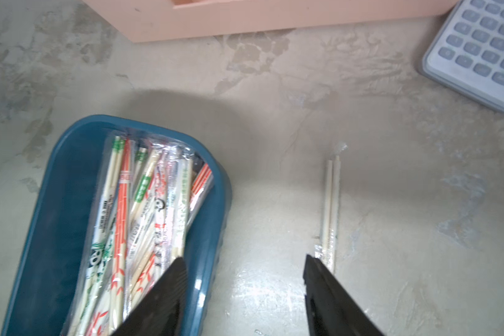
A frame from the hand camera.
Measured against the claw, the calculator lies right.
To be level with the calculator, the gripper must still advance 12 cm.
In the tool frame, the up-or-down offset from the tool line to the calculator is 8 cm up.
